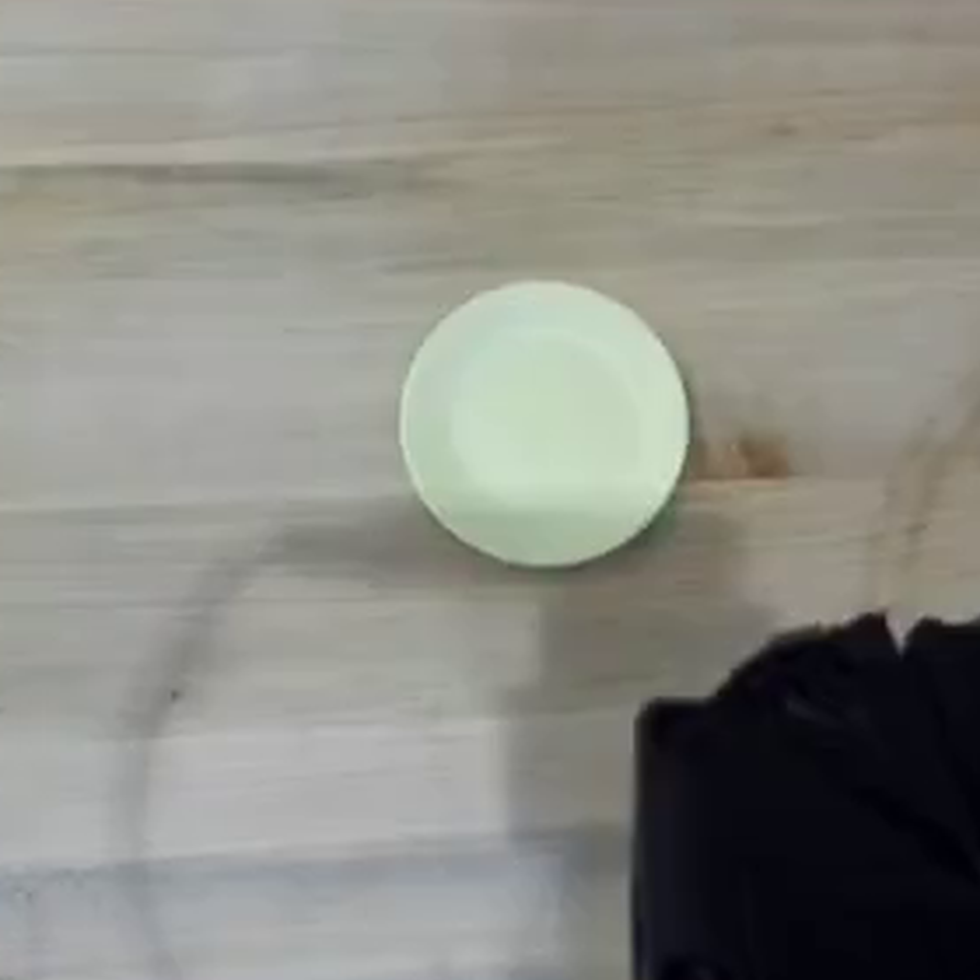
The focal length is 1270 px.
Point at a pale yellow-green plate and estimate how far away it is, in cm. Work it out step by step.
Position in the image: (544, 404)
Edge pixels: (400, 423), (687, 423)
Size in the image = 687 − 400 = 287 px
Real size ≈ 11.5 cm
Depth = focal length × real size / size in the image = 1270 × 11.5 / 287 = 50.9 cm
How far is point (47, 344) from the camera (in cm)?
50.1
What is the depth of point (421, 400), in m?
0.511
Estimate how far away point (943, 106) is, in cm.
54.0
